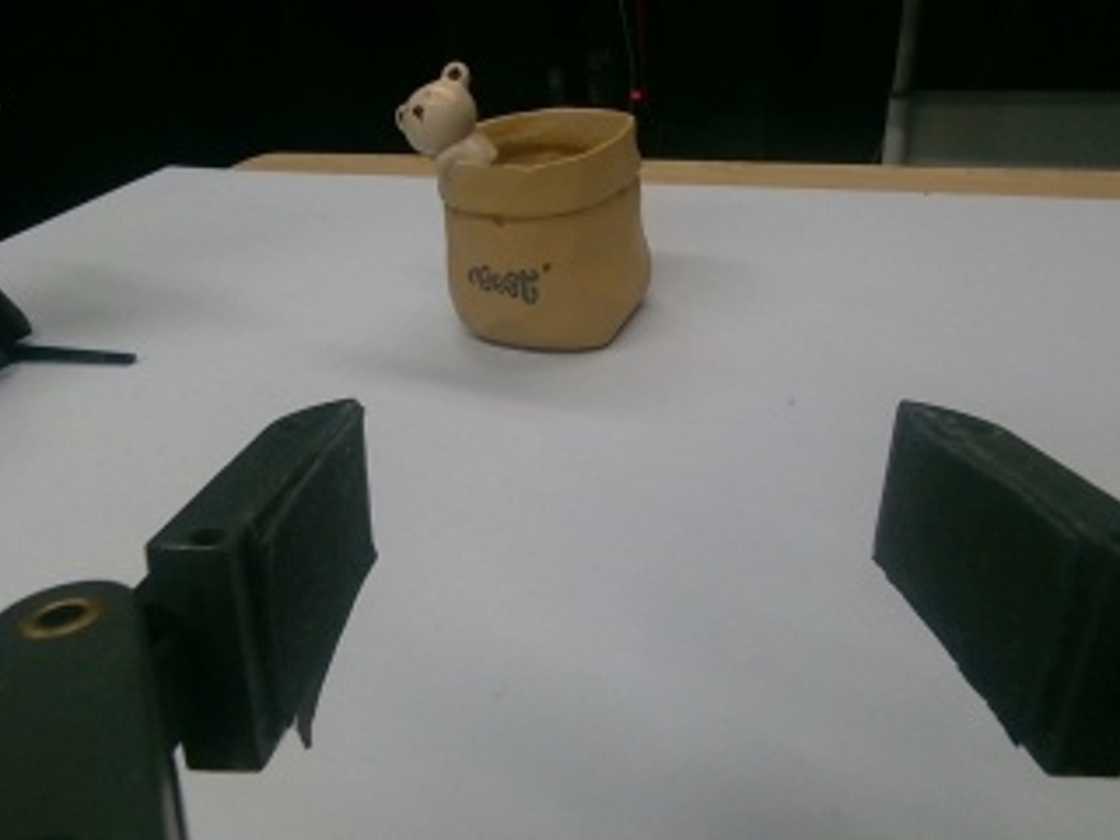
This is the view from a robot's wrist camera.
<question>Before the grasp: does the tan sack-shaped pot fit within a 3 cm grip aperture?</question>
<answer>nope</answer>
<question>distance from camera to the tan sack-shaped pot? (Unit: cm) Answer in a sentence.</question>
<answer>It's 27.4 cm away.</answer>
